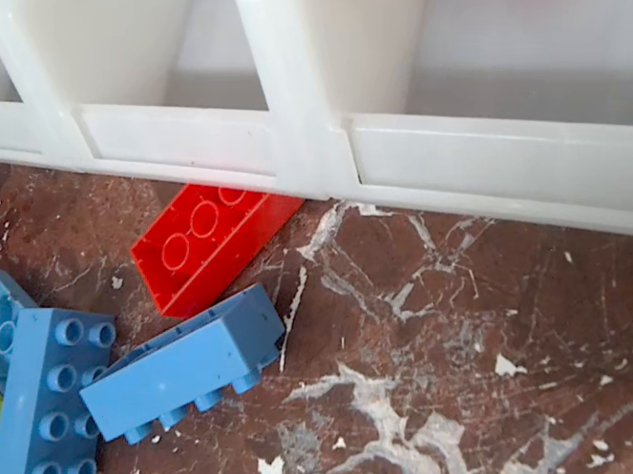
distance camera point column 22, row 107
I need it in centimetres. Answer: The depth is 27.6 cm.
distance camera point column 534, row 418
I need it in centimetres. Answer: The depth is 19.1 cm.
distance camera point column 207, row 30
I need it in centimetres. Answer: The depth is 28.9 cm.
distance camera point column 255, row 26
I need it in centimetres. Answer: The depth is 17.7 cm.
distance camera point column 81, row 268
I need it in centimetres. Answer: The depth is 30.5 cm.
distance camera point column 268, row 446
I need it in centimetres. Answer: The depth is 23.6 cm.
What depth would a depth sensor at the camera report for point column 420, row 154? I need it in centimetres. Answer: Estimated at 17.9 cm.
